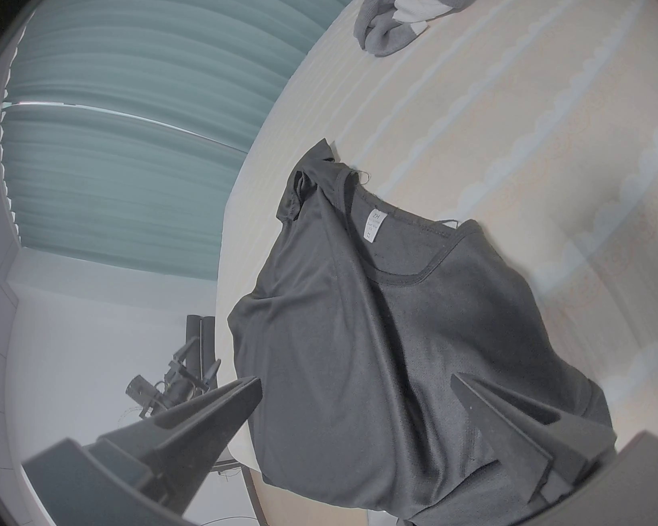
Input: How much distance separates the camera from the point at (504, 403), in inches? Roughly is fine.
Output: Around 2 inches.
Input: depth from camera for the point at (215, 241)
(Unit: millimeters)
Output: Around 1972 millimeters.
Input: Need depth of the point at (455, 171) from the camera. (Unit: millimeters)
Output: Around 141 millimeters.
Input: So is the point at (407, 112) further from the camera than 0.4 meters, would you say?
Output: Nope.
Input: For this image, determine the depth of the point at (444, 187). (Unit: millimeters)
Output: Around 147 millimeters.
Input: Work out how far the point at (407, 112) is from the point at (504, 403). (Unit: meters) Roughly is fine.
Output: Around 0.26 meters.
